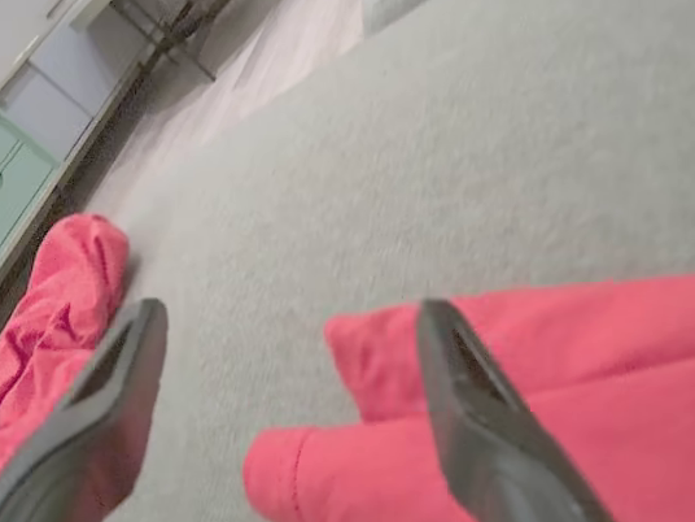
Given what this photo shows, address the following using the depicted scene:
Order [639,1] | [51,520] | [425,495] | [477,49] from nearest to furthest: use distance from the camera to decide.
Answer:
[51,520]
[425,495]
[639,1]
[477,49]

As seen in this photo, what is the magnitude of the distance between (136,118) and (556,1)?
8.655ft

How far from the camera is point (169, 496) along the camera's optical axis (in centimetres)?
26.9

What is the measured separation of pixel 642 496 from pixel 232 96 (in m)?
1.938

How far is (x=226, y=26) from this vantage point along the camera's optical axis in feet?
8.363

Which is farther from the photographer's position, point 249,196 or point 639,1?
point 249,196

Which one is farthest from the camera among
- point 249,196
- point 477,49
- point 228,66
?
point 228,66

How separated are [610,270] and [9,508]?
0.164 m

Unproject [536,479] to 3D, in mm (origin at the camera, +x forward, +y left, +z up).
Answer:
(76, -22, -25)

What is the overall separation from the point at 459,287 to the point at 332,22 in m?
1.636

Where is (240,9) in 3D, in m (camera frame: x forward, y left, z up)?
(2.593, 0.438, 1.026)

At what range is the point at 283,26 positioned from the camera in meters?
2.003

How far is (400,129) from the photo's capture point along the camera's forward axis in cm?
31.6

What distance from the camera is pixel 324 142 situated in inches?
14.43

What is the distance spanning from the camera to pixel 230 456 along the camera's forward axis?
254 millimetres

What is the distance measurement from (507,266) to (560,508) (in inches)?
5.71

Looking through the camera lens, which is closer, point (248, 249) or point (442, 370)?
point (442, 370)

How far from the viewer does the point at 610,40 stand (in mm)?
248

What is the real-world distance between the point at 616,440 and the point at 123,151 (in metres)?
2.579

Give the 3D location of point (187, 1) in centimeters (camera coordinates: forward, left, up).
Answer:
(328.3, 83.6, 135.1)

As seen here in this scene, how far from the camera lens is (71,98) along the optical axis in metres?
2.353

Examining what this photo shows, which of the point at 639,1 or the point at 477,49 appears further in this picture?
the point at 477,49

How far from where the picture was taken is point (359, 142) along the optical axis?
335 millimetres
